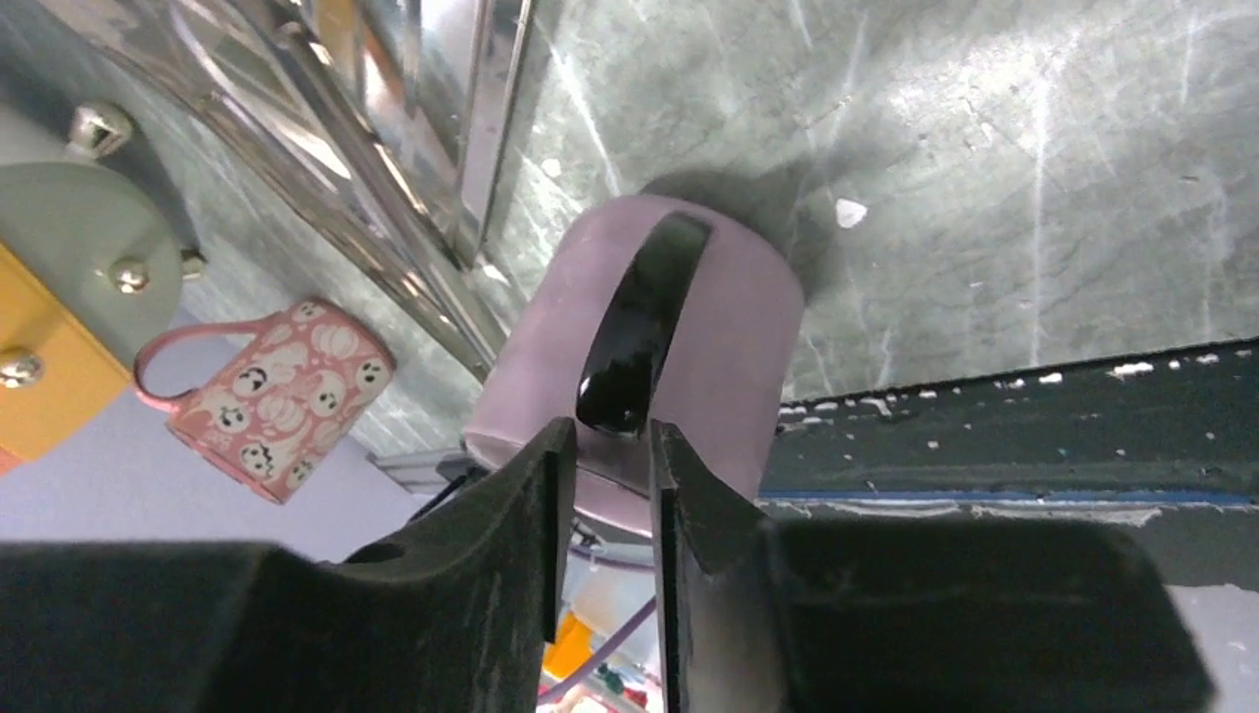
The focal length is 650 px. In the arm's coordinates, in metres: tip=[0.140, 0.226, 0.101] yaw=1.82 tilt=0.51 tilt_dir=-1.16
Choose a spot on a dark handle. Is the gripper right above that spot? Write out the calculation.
Dark handle: pixel (639, 342)
Going straight down, the gripper lands at: (660, 367)
Error right in the image ≈ -0.003 m
Error up in the image ≈ 0.011 m
Image right, in the arm's axes = (cos(yaw), sin(yaw)) = (cos(1.82), sin(1.82)) = (-0.247, 0.969)
Image up, in the arm's axes = (-sin(yaw), cos(yaw)) = (-0.969, -0.247)
Move = error right × image right + error up × image up = -0.003 × (-0.247, 0.969) + 0.011 × (-0.969, -0.247) = (-0.010, -0.006) m
Goal = tip + move = (0.140, 0.226) + (-0.010, -0.006) = (0.130, 0.220) m
Length of the move = √((-0.010)² + (-0.006)²) = 0.012 m
Lined up (within 0.02 m)? 0.012 < 0.02, so yes
